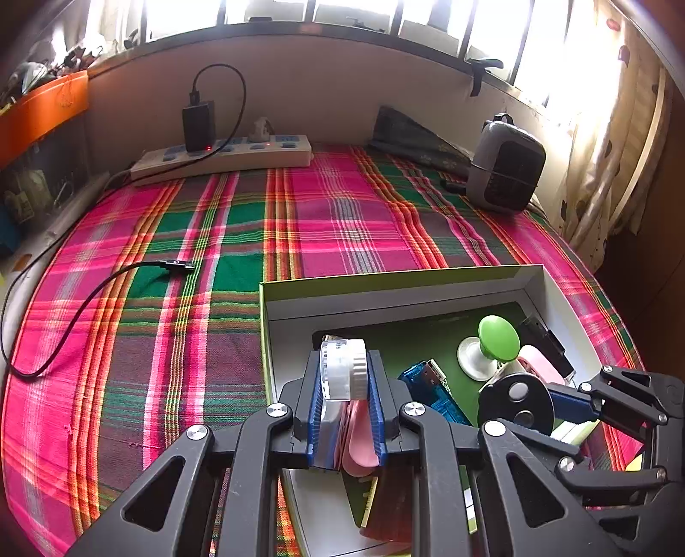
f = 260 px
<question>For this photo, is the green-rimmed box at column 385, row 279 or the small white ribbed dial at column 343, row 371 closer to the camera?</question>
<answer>The small white ribbed dial is nearer the lens.</answer>
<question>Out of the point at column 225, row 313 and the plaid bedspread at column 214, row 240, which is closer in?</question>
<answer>The point at column 225, row 313 is closest.</answer>
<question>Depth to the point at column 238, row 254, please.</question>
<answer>Maybe 196 millimetres.</answer>
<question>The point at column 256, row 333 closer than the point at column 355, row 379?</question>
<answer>no</answer>
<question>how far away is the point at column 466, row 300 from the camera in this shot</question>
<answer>It's 193 millimetres away.</answer>
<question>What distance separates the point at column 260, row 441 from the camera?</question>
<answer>It's 64 millimetres away.</answer>
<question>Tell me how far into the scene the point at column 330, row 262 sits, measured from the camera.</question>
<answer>About 206 millimetres.</answer>
